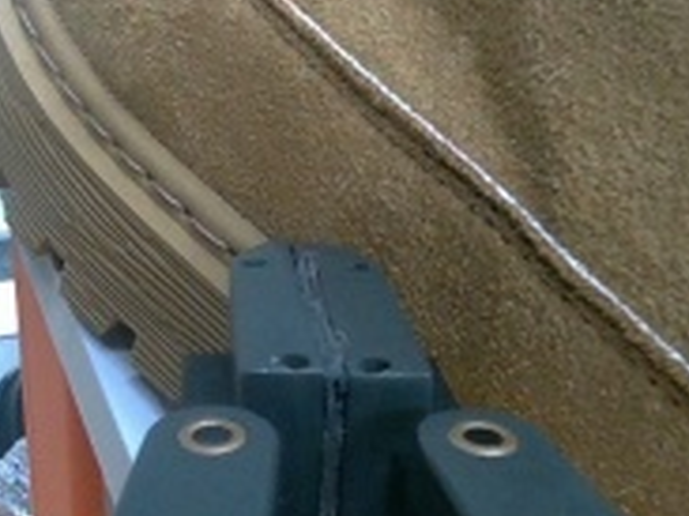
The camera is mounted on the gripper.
which one closer to camera, point x=314, y=295 or point x=544, y=514?
A) point x=314, y=295 B) point x=544, y=514
Answer: B
Let me know the depth of point x=355, y=363.
A) 10.4 inches B) 3.5 inches C) 2.0 inches D) 6.0 inches
Answer: B
What's the spatial distance between point x=355, y=363 and point x=318, y=201?
A) 1.2 inches B) 1.9 inches C) 0.8 inches
Answer: B
What's the distance between point x=314, y=295 and point x=231, y=491?
A) 2.7 inches B) 1.5 inches
Answer: B
Can you see whether point x=231, y=491 or point x=318, y=201 is farther from the camera?
A) point x=318, y=201 B) point x=231, y=491
Answer: A
